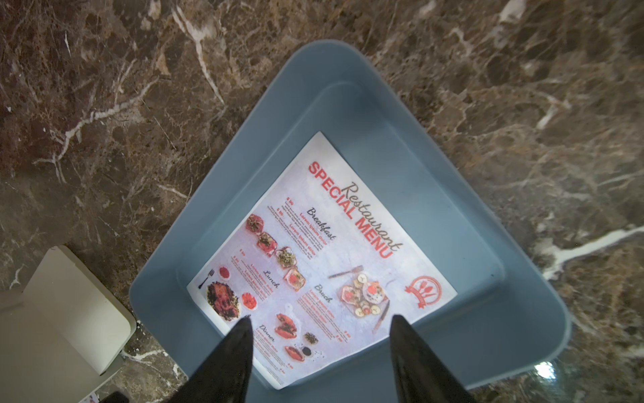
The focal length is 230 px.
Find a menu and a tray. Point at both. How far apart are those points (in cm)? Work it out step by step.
Menu: pixel (318, 266), depth ≈ 17.7 cm
Tray: pixel (501, 328), depth ≈ 13.1 cm
Gap across the image ≈ 10.9 cm
Depth gap = 17.7 - 13.1 = 4.6 cm
Distance = sqrt(gap across the image^2 + depth gap^2) = sqrt(10.9^2 + 4.6^2) = 11.8 cm
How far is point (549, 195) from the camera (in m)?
0.125
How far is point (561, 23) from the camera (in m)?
0.107
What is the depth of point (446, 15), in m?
0.118
